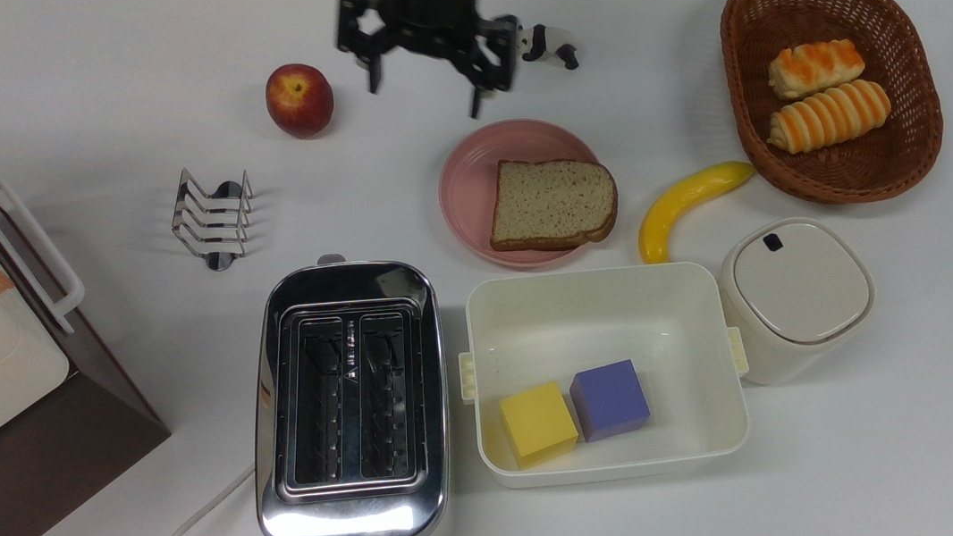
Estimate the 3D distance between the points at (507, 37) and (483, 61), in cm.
5.4
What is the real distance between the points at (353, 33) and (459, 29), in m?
0.103
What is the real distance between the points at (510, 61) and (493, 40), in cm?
2.1
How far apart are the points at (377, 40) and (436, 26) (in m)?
0.075
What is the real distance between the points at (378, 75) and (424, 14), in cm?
12.9
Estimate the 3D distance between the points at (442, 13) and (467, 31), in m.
0.041
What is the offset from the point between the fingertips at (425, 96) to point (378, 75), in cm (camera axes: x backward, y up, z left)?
1.0, 1.7, 4.1
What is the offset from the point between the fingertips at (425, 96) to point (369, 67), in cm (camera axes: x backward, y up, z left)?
3.1, 1.9, 4.5
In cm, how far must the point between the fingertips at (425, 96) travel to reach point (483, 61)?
7.0
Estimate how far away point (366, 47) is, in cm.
66.1
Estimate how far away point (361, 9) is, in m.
0.637
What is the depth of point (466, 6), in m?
0.597
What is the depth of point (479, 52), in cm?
66.4
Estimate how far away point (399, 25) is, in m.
0.630
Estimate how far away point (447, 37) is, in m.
0.630
